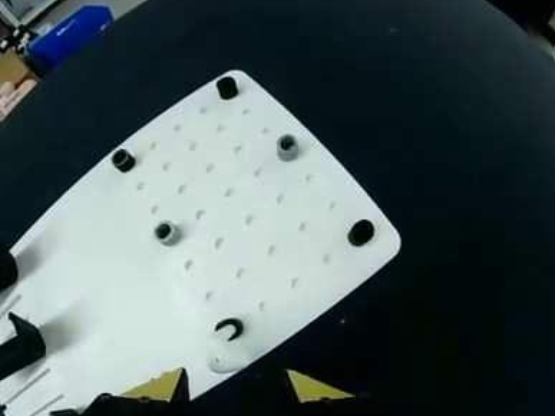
Query: Give me the depth of point (202, 289).
(A) 0.213 metres
(B) 0.310 metres
(C) 0.147 metres
(D) 0.449 metres
Result: C
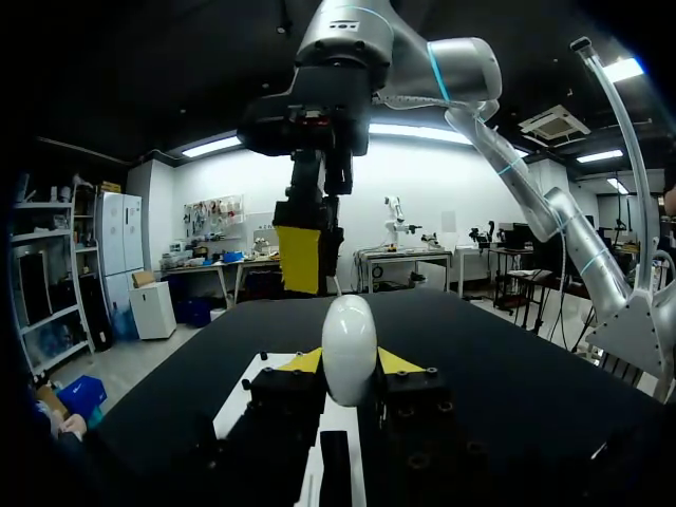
Query: Give me the depth of point (356, 170).
(A) 0.895 metres
(B) 3.012 metres
(C) 1.642 metres
Result: B
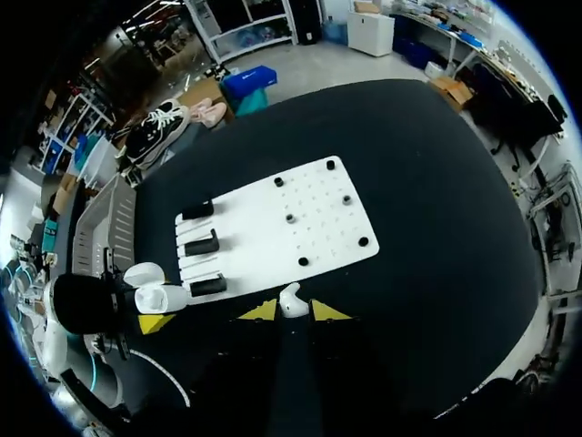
Query: Give me the depth of the open case at (156, 297).
(A) 0.115 metres
(B) 0.189 metres
(C) 0.070 metres
(D) 0.043 metres
Result: A
